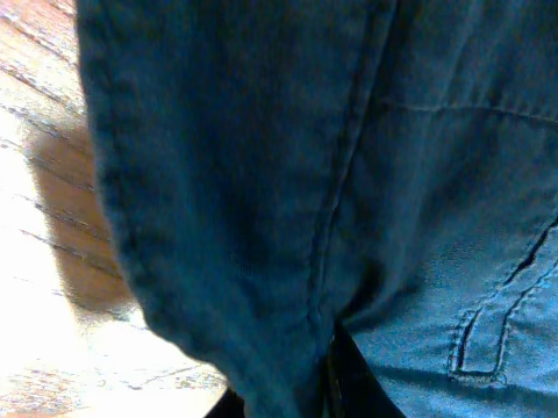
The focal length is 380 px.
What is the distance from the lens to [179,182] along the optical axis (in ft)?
0.249

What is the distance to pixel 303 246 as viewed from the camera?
8.7 cm

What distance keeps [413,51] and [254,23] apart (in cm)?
3.2

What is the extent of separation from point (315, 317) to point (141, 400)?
4.9 centimetres

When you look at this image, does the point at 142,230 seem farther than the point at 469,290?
No

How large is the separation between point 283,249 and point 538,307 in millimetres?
80

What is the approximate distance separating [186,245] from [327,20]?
5.2cm

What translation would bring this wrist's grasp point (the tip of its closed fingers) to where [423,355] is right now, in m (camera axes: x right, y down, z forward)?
(0.038, 0.010, 0.014)

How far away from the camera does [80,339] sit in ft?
0.285

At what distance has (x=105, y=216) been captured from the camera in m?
0.076

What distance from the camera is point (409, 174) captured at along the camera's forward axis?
0.277 ft

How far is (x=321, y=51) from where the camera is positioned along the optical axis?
0.232 ft

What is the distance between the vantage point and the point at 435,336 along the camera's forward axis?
106 mm

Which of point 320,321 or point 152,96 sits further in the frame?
point 320,321

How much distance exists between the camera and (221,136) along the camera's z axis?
0.247 ft

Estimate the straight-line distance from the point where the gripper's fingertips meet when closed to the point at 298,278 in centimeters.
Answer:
1.8

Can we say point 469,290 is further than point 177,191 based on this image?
Yes

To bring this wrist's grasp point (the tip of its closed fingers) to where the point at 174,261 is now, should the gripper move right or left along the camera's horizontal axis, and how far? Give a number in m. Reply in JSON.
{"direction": "left", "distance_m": 0.027}

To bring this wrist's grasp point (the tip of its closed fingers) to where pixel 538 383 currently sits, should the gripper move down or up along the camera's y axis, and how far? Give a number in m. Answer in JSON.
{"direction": "down", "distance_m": 0.027}

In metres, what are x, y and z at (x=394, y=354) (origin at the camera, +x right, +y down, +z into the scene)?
(0.034, 0.043, 0.108)

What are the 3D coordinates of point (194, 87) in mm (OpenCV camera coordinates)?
(-15, -22, 70)

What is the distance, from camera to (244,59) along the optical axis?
70 millimetres

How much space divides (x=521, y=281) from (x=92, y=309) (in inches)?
4.28

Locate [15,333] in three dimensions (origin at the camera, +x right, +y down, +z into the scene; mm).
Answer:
(-55, 26, 83)

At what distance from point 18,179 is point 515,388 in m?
0.152
